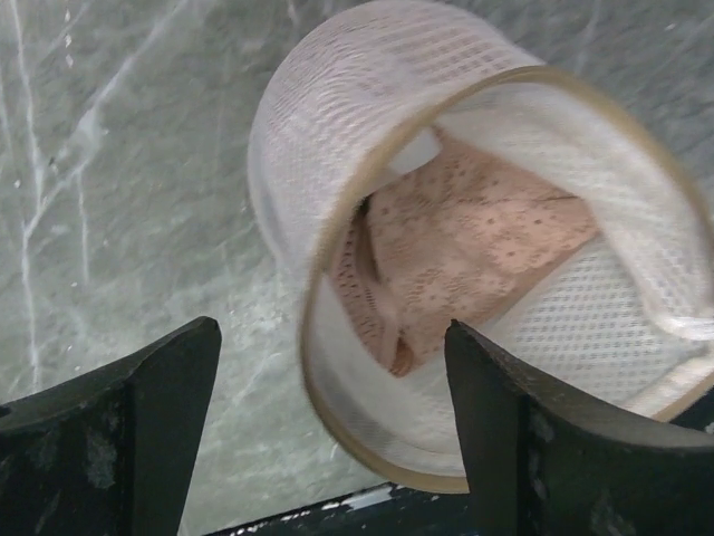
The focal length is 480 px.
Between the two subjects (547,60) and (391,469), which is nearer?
(391,469)

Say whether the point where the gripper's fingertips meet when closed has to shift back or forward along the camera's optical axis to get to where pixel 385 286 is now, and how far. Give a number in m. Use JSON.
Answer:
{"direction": "forward", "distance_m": 0.047}

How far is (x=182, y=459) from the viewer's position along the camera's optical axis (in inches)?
4.62

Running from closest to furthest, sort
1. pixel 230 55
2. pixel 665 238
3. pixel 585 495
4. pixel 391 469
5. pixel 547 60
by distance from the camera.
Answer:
pixel 585 495, pixel 391 469, pixel 665 238, pixel 230 55, pixel 547 60

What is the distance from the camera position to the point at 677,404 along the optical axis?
190 millimetres

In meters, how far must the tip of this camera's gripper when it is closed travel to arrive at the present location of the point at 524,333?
0.109

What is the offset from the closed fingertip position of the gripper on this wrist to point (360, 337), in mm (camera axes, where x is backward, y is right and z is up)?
(-45, 10, -10)

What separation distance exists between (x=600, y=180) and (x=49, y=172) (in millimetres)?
253

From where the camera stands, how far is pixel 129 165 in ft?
0.809

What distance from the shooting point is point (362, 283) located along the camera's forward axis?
0.193m

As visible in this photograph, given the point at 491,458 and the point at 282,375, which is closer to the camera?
the point at 491,458

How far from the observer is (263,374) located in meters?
0.292

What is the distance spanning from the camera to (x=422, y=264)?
0.204 meters

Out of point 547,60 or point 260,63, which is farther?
point 547,60

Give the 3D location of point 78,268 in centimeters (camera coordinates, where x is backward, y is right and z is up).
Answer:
(-25.6, -15.0, 0.0)

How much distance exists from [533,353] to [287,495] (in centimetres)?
20.0

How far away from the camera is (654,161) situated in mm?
160

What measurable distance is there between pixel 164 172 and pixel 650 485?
251 mm

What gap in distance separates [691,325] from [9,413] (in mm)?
219

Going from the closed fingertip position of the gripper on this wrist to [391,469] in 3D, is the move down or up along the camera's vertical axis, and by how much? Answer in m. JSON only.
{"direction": "down", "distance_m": 0.042}

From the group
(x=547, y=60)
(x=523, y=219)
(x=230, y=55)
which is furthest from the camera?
(x=547, y=60)

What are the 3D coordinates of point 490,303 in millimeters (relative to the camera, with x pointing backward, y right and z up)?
(-224, 62, -16)

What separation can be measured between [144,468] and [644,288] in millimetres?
192

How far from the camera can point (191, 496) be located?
307mm

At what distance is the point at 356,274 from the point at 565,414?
12.1 centimetres

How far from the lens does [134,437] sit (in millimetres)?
91

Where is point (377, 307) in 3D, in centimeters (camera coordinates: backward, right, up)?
(-19.5, 0.8, -1.6)
